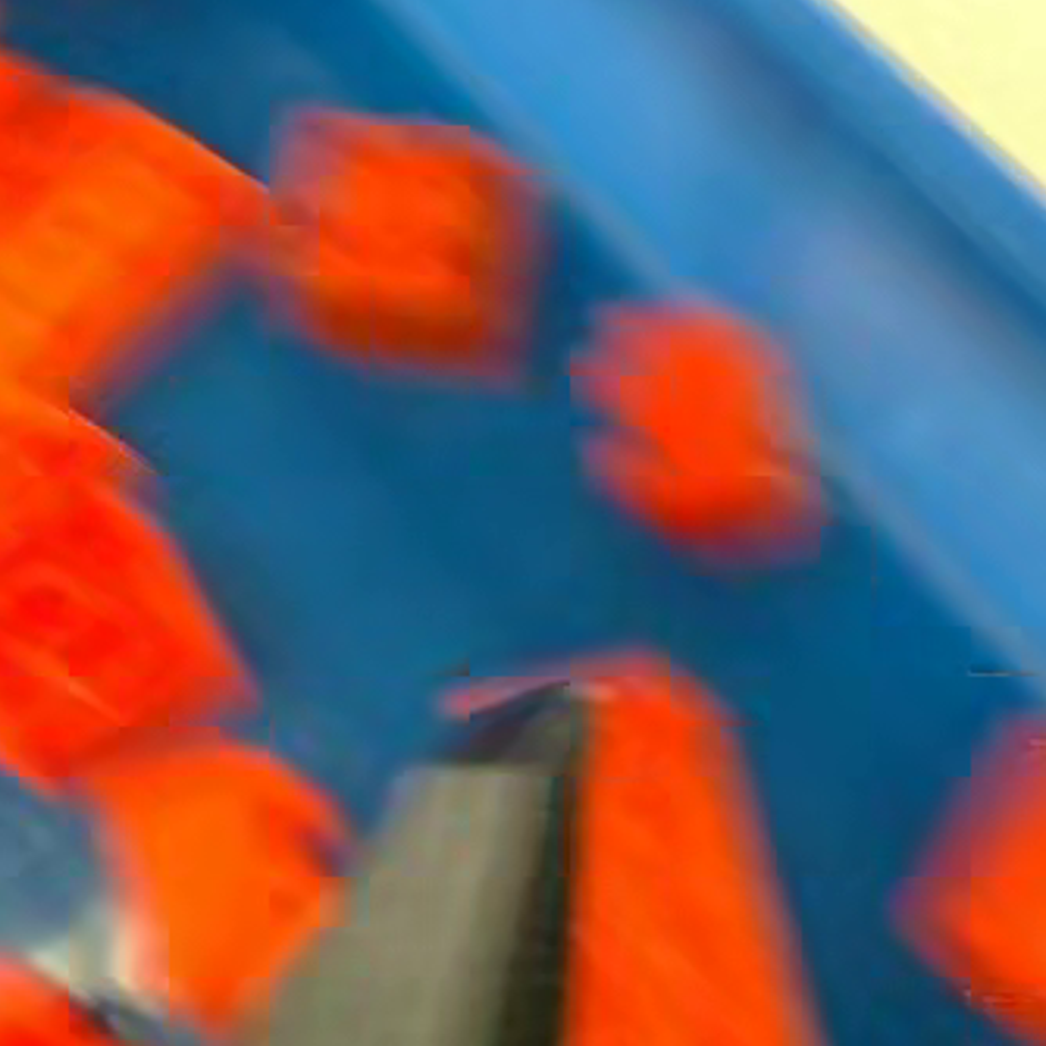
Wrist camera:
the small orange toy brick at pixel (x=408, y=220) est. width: 1.6 inches
